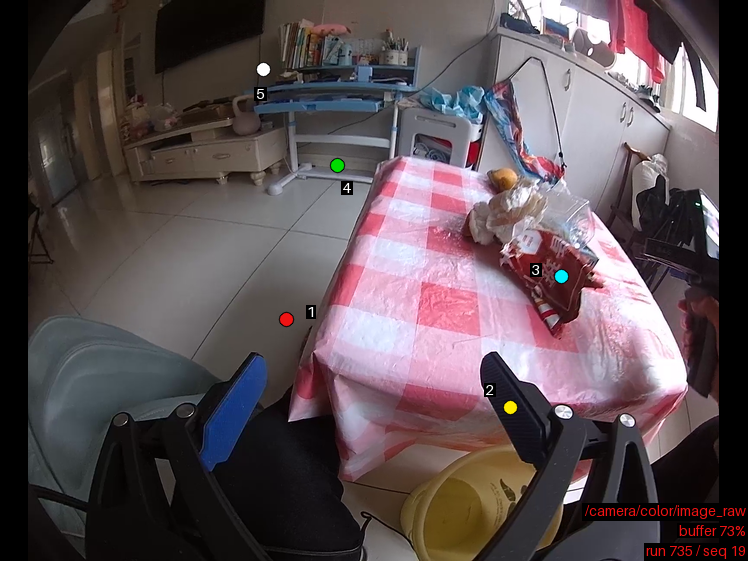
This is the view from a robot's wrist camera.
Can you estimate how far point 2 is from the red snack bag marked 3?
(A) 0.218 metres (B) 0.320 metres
(A) 0.218 metres

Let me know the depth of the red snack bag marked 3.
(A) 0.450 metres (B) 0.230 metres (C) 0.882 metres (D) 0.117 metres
(B) 0.230 metres

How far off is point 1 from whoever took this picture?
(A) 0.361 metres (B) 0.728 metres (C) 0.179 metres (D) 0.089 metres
(B) 0.728 metres

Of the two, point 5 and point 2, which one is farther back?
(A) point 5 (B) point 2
(A) point 5

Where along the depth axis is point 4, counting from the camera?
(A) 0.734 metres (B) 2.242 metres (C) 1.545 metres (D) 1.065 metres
(C) 1.545 metres

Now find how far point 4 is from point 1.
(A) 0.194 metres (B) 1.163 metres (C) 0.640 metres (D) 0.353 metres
(B) 1.163 metres

